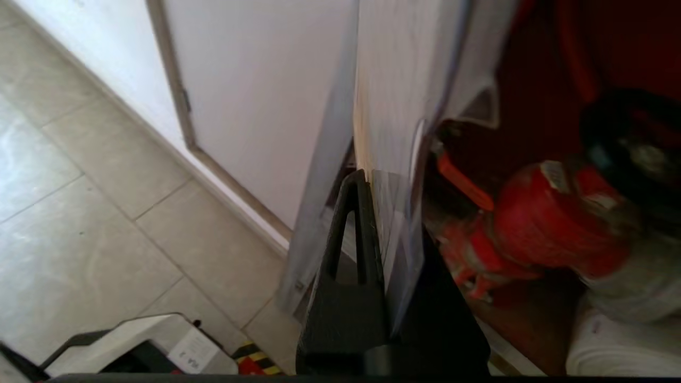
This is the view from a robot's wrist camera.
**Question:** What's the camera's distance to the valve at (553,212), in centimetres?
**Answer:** 30.0 centimetres.

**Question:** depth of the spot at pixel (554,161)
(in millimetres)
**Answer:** 313 millimetres.

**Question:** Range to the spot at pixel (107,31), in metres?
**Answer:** 1.078 metres.

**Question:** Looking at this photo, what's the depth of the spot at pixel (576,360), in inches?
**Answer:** 15.1 inches.

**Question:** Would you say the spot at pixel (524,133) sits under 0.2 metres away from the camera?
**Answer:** No.

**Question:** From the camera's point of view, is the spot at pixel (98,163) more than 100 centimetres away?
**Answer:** Yes.

